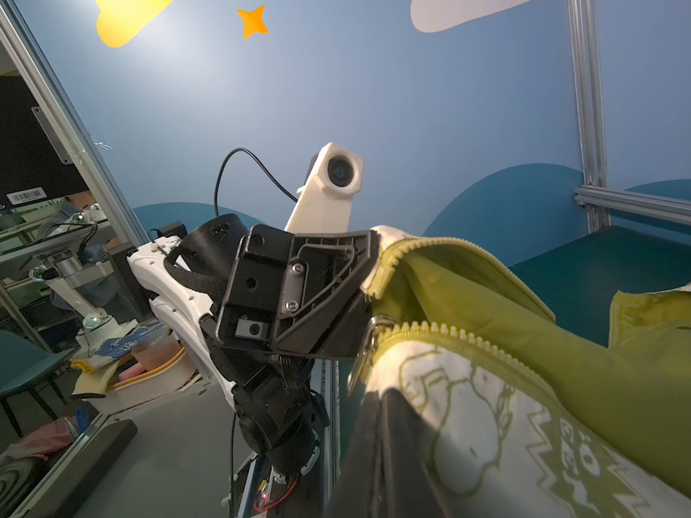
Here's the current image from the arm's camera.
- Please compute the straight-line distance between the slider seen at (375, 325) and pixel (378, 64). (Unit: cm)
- 59.1 cm
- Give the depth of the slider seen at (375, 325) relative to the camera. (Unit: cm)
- 14.0 cm
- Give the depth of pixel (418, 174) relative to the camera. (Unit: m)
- 0.643 m
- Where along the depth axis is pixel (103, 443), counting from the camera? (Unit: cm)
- 61.7 cm
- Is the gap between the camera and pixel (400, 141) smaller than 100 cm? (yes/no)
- Yes
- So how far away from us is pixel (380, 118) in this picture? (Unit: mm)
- 602 mm
